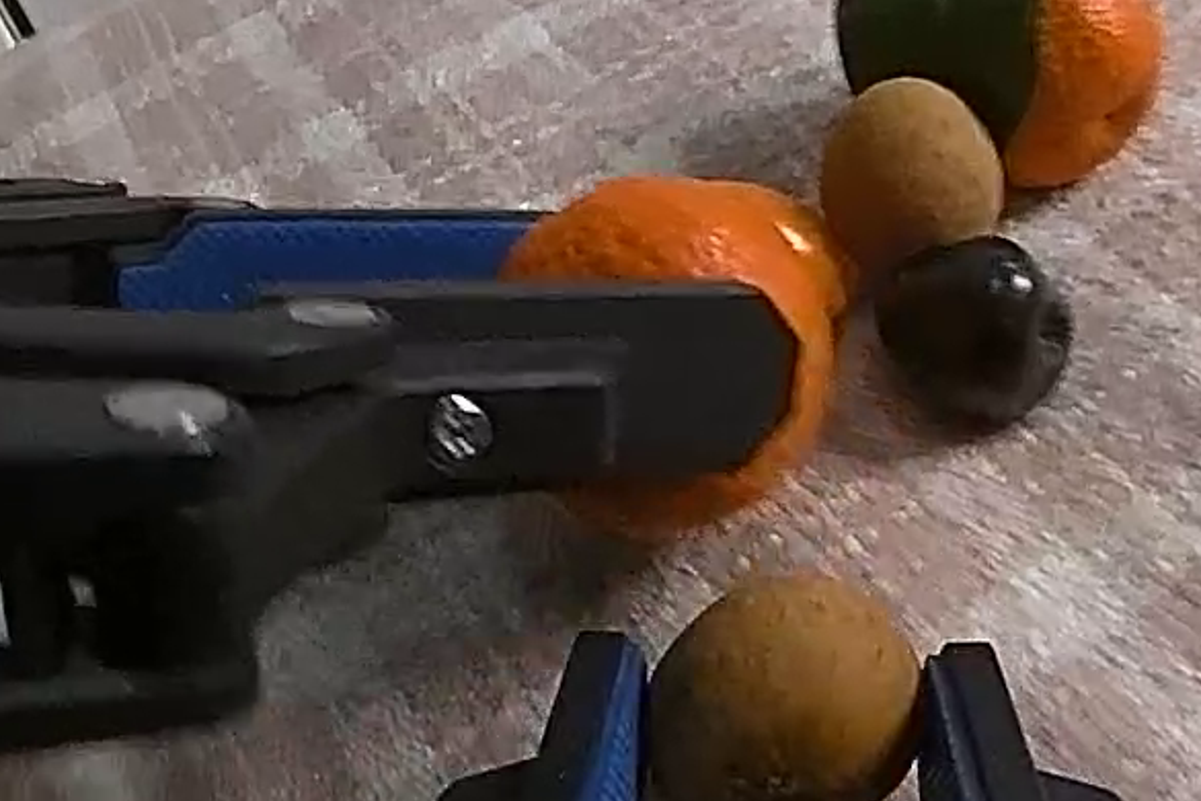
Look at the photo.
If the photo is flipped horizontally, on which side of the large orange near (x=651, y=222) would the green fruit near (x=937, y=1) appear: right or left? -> Left.
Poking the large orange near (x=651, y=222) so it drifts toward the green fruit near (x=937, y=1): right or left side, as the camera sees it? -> Left.
